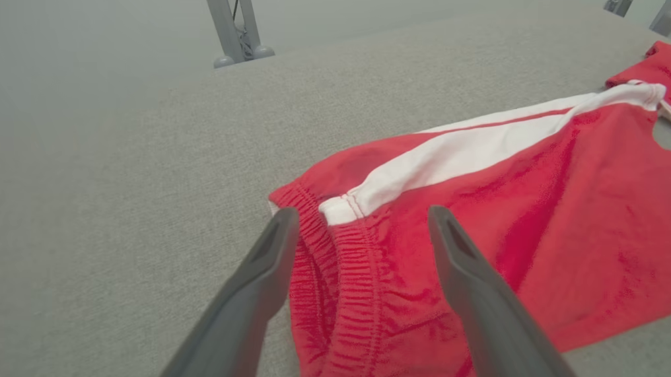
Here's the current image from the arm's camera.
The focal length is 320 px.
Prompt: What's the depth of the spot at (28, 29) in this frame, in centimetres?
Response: approx. 49.3 cm

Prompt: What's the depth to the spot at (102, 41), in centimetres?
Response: approx. 53.8 cm

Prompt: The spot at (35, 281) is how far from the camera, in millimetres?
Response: approx. 198 mm

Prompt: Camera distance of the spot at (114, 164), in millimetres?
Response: approx. 259 mm

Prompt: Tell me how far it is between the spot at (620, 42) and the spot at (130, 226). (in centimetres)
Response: approx. 55.7 cm

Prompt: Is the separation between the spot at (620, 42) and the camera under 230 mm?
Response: no

